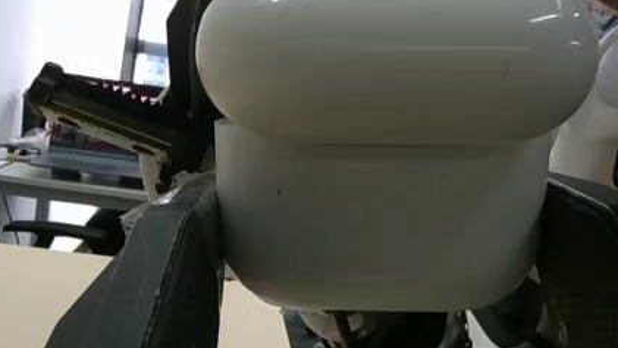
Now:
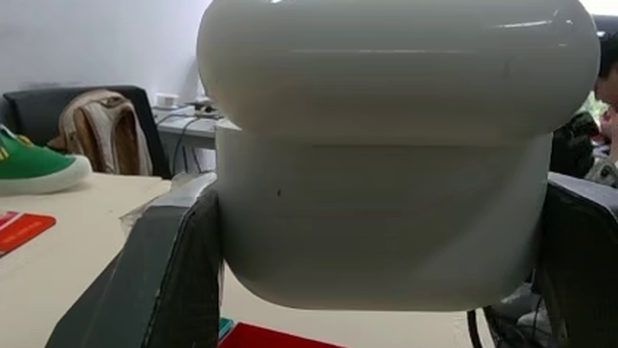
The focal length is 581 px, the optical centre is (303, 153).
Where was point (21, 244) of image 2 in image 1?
out of view
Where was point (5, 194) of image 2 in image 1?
out of view
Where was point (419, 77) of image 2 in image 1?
moved
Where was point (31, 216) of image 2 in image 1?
out of view
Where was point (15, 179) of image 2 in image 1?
out of view
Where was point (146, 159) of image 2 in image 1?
out of view
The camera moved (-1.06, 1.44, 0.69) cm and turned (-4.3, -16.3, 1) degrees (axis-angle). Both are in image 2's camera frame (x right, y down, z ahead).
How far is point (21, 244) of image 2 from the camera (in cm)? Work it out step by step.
Match in image 1: out of view, so can't triangulate
Estimated depth ≈ 55.7 cm
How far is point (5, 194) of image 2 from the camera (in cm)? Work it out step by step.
Match in image 1: out of view, so can't triangulate
Estimated depth ≈ 71.4 cm
